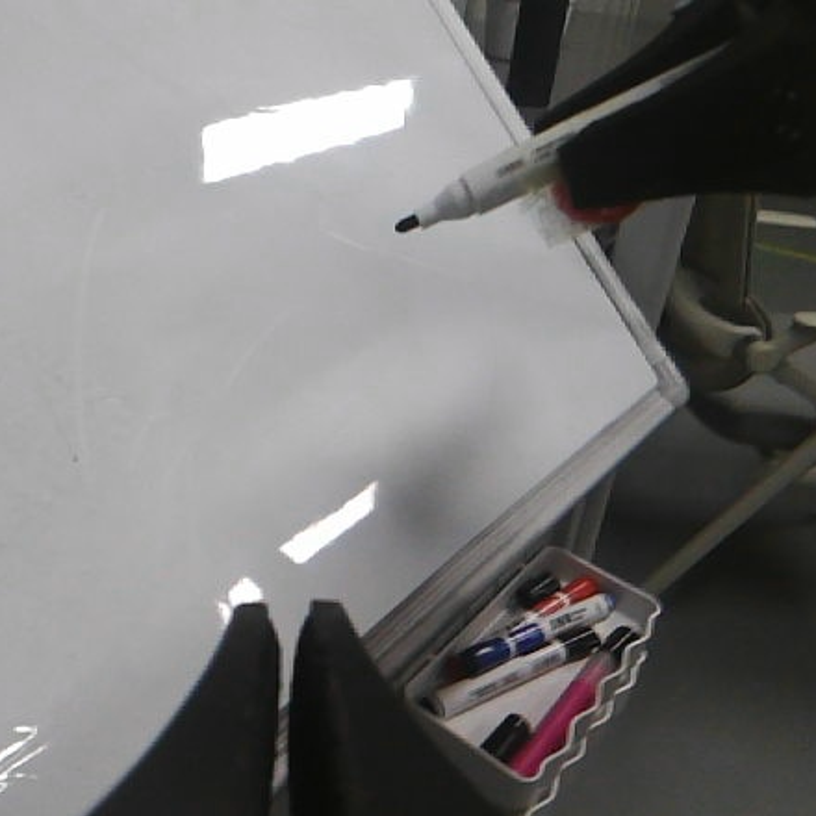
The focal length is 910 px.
In a straight line, how far is the whiteboard seen at <80, 360> from the fingertips, in m?
0.215 meters
